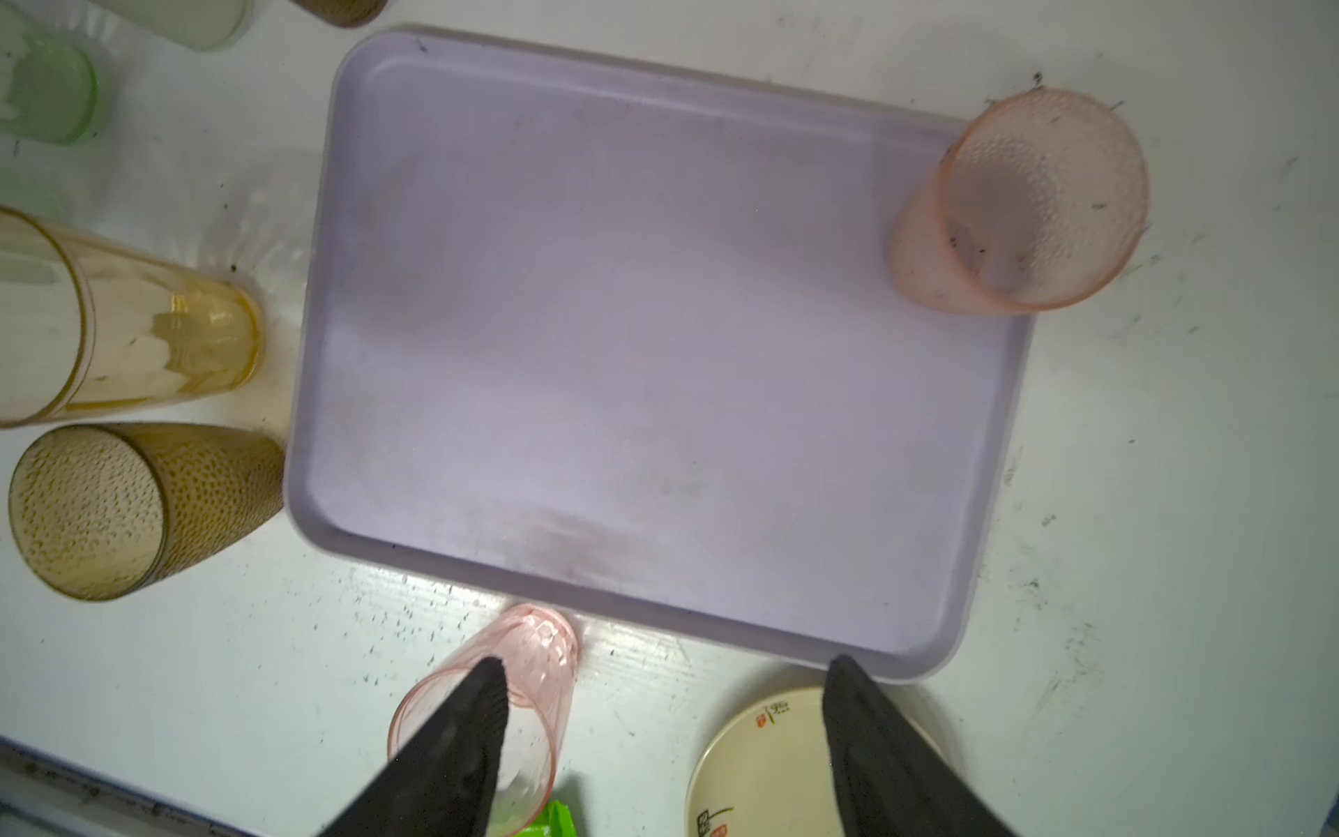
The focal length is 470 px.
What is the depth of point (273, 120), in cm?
26.6
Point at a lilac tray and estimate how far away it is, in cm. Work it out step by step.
Position in the image: (639, 411)
Edge pixels: (309, 292), (1011, 415)
Apparent size = √((1011 − 309)² + (415 − 292)²) = 713 px
Physical size ≈ 38.7 cm
Distance from the camera = focal length × physical size ÷ apparent size = 470 × 38.7 ÷ 713 = 25.5 cm
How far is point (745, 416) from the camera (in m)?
0.258
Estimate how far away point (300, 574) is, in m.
0.282
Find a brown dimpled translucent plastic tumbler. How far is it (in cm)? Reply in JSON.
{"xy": [127, 498], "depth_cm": 19.4}
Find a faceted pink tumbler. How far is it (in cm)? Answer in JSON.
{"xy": [532, 637], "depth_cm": 23.6}
